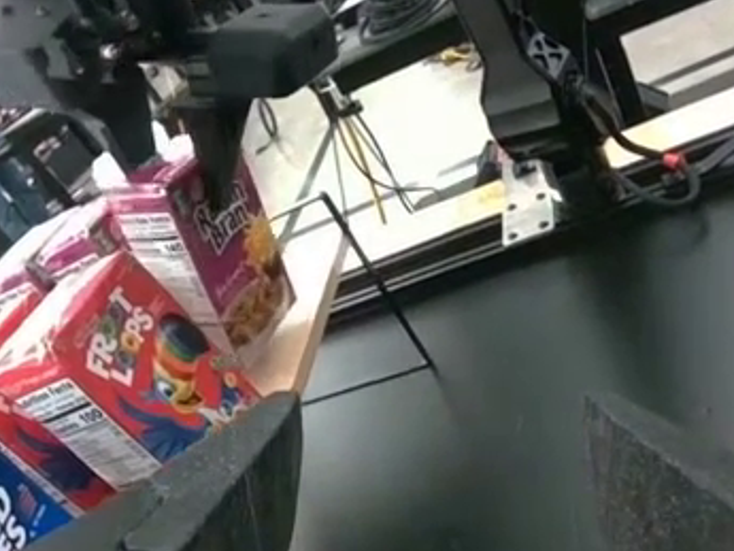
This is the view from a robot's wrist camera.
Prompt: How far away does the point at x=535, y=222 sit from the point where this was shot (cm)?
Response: approx. 64.1 centimetres

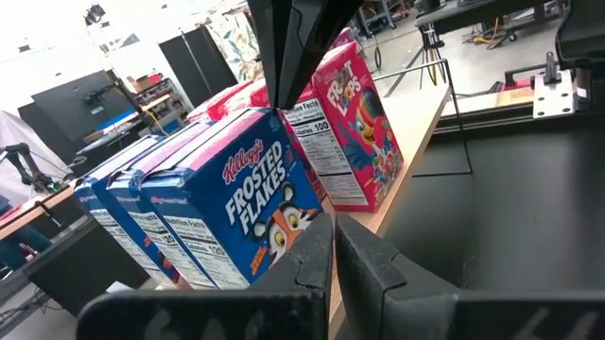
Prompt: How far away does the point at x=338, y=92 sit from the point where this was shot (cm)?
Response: approx. 22.1 centimetres

